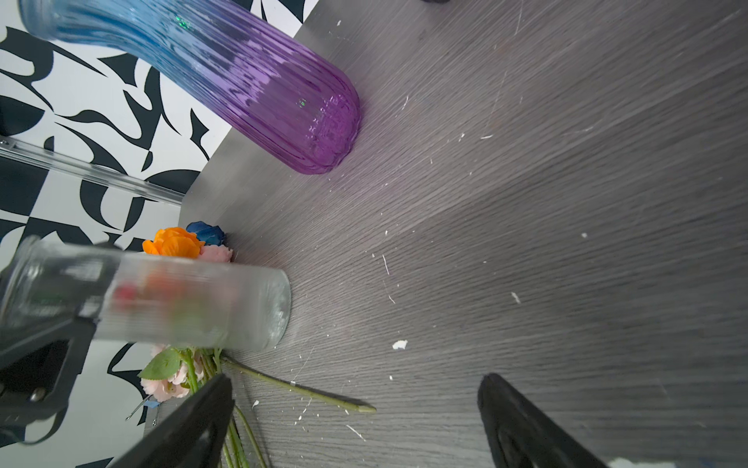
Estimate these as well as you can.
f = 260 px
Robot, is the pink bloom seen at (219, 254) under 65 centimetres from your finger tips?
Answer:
Yes
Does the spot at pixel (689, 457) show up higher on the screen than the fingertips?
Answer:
No
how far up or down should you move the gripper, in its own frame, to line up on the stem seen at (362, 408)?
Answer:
Down 10.9 centimetres
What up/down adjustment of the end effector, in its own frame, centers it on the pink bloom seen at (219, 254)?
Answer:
Down 11.4 centimetres
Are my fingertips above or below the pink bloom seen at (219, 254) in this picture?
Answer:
Below
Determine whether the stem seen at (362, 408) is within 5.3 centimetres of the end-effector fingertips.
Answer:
No
